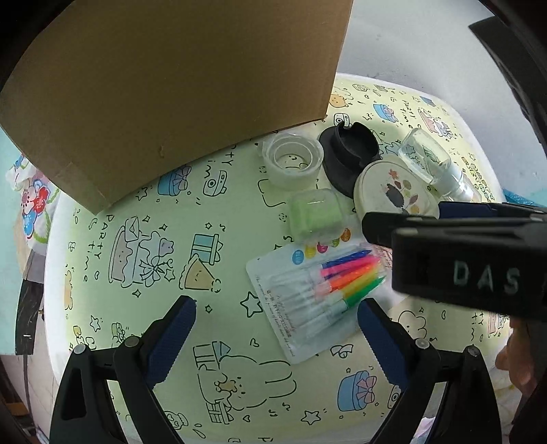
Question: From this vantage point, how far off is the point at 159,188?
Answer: I'd say 5.3 inches.

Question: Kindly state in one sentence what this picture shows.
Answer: The picture shows black gripper parts near a group of small objects on a doodle-patterned surface, with a cardboard box behind them.

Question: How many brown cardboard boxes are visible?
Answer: One cardboard box.

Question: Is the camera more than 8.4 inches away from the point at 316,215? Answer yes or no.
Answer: No

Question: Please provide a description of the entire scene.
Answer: Several small items, including a white ring, a black spool-like object, a round pale disc, a small green block and a clear packet holding brightly coloured strips, rest on a pale surface printed with cartoon doodles. A brown cardboard box stands at the upper left. Black gripper parts extend into view from the bottom and the right.

